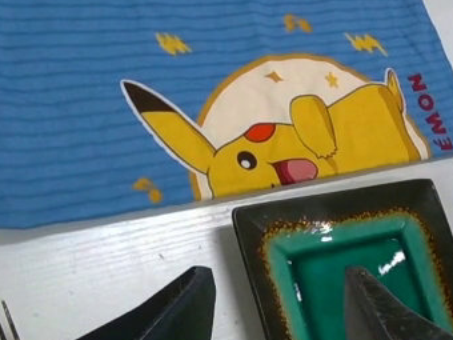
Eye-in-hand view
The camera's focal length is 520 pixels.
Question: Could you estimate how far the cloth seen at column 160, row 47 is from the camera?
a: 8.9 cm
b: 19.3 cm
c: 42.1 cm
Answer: c

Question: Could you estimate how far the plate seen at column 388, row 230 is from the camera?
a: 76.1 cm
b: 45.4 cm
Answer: b

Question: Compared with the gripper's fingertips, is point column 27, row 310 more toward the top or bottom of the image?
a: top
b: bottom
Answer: b

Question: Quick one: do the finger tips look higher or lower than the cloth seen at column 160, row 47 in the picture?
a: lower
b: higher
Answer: a

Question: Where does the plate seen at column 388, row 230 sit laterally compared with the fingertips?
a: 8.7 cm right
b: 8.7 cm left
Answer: a

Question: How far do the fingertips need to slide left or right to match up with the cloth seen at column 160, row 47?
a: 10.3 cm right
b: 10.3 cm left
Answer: b

